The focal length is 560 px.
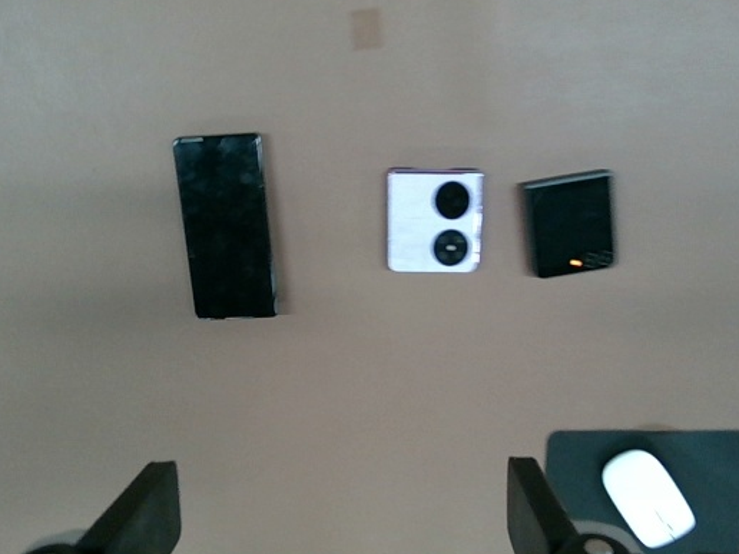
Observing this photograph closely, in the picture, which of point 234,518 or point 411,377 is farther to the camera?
point 234,518

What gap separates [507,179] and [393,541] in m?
0.371

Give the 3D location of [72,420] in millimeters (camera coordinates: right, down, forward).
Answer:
(-278, 134, 526)

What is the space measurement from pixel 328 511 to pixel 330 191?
0.314 metres

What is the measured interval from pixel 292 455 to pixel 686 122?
456 mm

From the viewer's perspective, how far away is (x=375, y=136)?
453mm

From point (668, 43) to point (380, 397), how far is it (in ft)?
1.260

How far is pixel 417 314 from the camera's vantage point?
494 mm

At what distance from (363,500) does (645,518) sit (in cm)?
26.9

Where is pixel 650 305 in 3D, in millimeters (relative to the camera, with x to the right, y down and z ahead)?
(251, 25, 488)

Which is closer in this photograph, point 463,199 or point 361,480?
point 463,199

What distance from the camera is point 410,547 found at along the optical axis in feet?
1.841

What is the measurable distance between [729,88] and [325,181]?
33.8 centimetres

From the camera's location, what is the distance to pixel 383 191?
465mm

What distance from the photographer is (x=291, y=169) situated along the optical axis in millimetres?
461

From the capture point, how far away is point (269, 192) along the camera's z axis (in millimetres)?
467

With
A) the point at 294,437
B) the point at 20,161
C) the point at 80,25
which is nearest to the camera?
the point at 80,25

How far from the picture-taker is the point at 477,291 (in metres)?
0.488

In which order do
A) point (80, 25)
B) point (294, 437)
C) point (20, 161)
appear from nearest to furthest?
point (80, 25)
point (20, 161)
point (294, 437)

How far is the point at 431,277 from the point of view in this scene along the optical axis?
0.485m

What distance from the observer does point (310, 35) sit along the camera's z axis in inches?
16.95

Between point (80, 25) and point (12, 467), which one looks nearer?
point (80, 25)

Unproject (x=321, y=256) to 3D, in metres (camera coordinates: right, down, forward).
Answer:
(-0.041, -0.018, 0.481)
